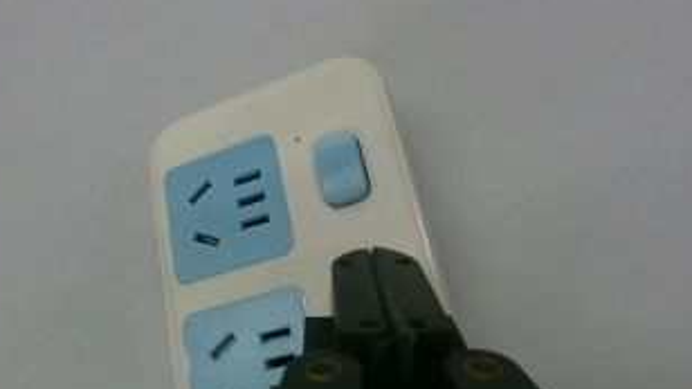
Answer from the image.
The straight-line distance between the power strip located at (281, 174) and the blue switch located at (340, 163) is 0.016 m.
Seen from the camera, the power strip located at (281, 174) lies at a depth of 0.124 m.
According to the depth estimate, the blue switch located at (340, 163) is 0.119 m from the camera.
